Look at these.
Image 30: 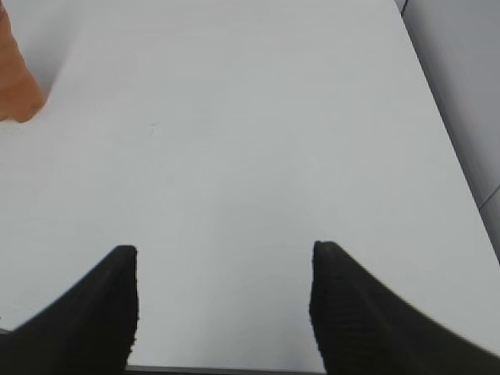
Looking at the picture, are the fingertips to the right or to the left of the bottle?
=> Right
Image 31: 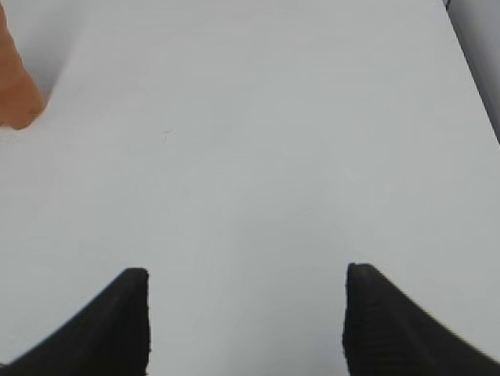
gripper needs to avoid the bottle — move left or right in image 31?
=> Right
